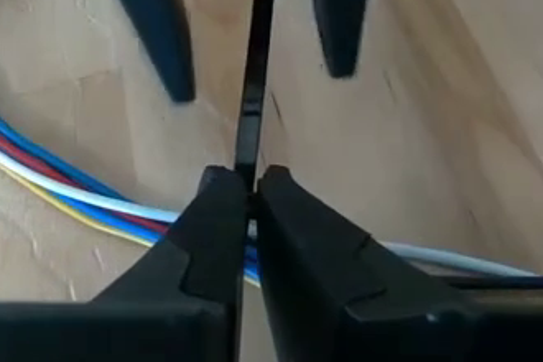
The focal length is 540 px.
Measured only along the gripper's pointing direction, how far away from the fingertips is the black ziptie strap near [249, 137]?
Close to 0.9 inches.
